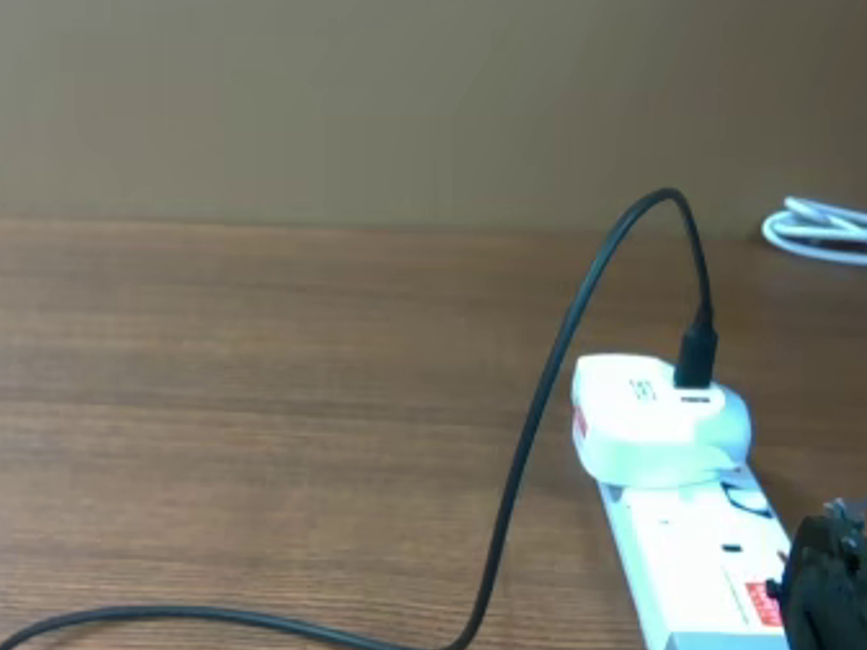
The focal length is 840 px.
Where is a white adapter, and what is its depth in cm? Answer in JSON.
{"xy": [661, 434], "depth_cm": 34.0}
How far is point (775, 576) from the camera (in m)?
0.308
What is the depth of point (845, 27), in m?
0.588
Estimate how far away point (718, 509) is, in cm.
33.8
